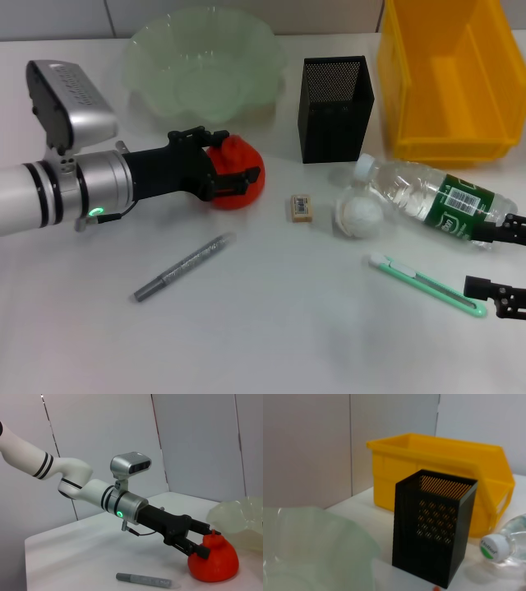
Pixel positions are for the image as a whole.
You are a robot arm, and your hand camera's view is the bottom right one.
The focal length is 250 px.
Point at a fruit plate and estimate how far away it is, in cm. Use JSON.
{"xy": [312, 549], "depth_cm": 30.0}
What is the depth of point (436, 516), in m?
0.251
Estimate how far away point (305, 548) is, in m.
0.301
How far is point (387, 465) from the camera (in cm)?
40.7
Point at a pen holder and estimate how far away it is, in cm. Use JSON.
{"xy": [434, 525], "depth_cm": 25.7}
